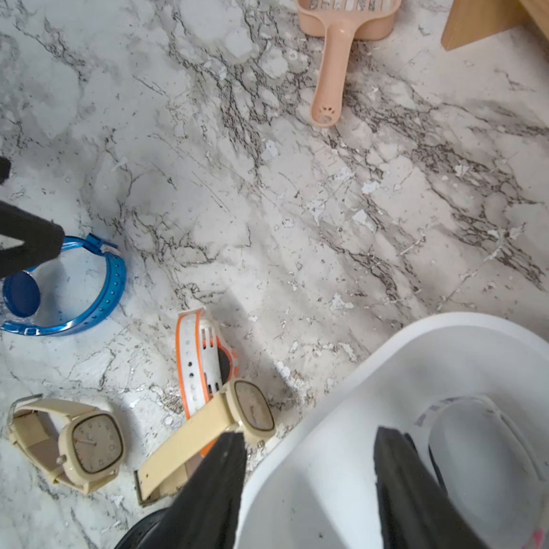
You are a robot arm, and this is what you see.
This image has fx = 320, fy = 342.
Query: remaining fingertip advance to the white watch at (x=484, y=444)?
1: 3.7 inches
2: 2.1 inches
Result: 2
Query: tool tip to the white storage box at (x=484, y=326), distance please
1: 1.2 inches
2: 3.7 inches
3: 2.1 inches
4: 0.7 inches
Result: 2
Query: how far left or right do the fingers have to go to be in line with the orange-and-white watch at (x=194, y=351)
1: 2.3 inches to the left
2: 2.3 inches to the right
Result: 1
Query: My fingers vs the white watch at (x=484, y=444): how far apart, left to right?
1: 3.9 inches to the right
2: 3.9 inches to the left
Result: 1
Query: Forward distance along the gripper's pointing direction, fingertips to the cream watch at (x=93, y=442)?
1: 3.6 inches
2: 2.2 inches
3: 1.4 inches
4: 0.8 inches
Result: 2
Query: Quick one: lateral offset from the jaws to the cream watch at (x=93, y=442)?
1: 4.6 inches to the right
2: 4.6 inches to the left
Result: 2
Query: What is the remaining forward travel for the fingers to reach the orange-and-white watch at (x=194, y=351)?
1: 6.1 inches
2: 2.8 inches
Result: 2
